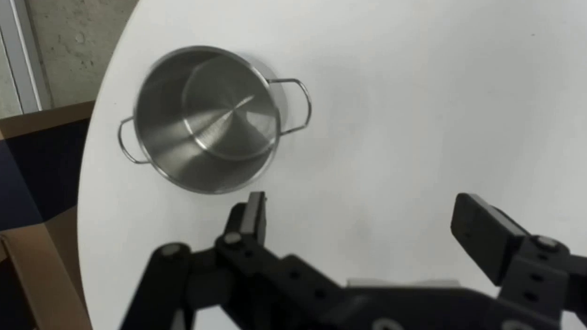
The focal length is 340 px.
Between the point at column 312, row 16 and the point at column 424, row 307, the more distant from the lens is the point at column 312, row 16.
The Euclidean distance from the point at column 60, row 14 to the point at column 424, row 307 measures 1348 mm.
Between the point at column 226, row 136 and the point at column 60, row 14, the one closer to the camera is the point at column 226, row 136.
The depth of the point at column 580, row 221 is 275 mm.
Between the point at column 28, row 151 and the point at column 549, row 36, the one lying at greater depth is the point at column 28, row 151.
